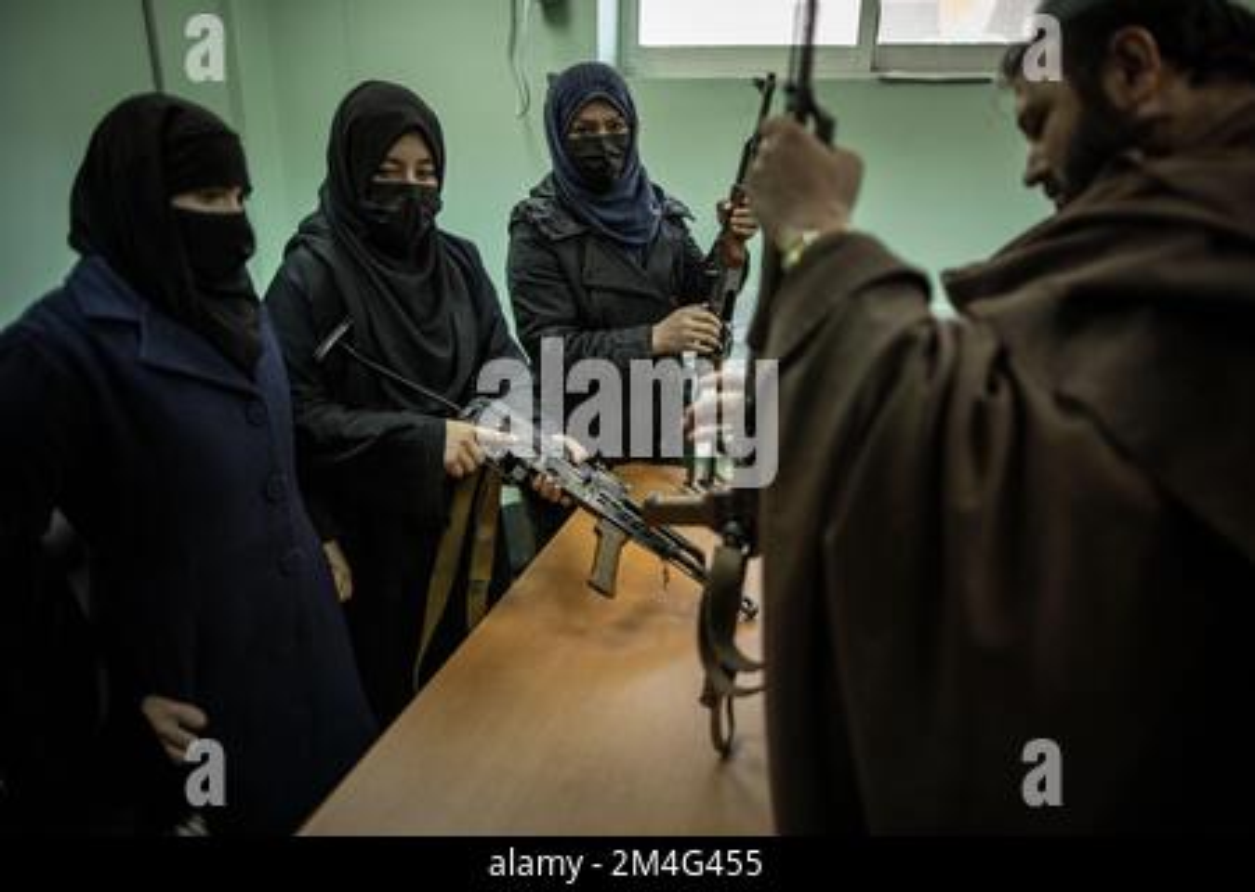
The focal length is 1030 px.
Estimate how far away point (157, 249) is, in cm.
125.4
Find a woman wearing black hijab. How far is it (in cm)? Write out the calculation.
Position in the image: (377, 416)
Edges: (372, 82), (394, 717)
Size in the image = √((394 − 372)² + (717 − 82)²) = 635 px
Real size ≈ 103.0 cm
Distance from the camera = focal length × real size / size in the image = 1030 × 103.0 / 635 = 167.1 cm
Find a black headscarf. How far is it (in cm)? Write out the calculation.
Position in the image: (380, 280)
Edges: (350, 93), (433, 413)
Size in the image = √((433 − 350)² + (413 − 93)²) = 331 px
Real size ≈ 53.9 cm
Distance from the camera = focal length × real size / size in the image = 1030 × 53.9 / 331 = 167.7 cm
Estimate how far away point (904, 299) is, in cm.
88.0
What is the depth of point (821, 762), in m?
0.92
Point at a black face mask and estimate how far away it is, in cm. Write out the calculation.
Position in the image: (400, 216)
Edges: (380, 249), (422, 188)
Size in the image = √((422 − 380)² + (249 − 188)²) = 74 px
Real size ≈ 12.0 cm
Distance from the camera = focal length × real size / size in the image = 1030 × 12.0 / 74 = 167.0 cm
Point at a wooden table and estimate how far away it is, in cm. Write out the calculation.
Position in the image: (567, 714)
Edges: (305, 832), (757, 648)
Size in the image = √((757 − 305)² + (832 − 648)²) = 488 px
Real size ≈ 59.2 cm
Distance from the camera = focal length × real size / size in the image = 1030 × 59.2 / 488 = 125.0 cm
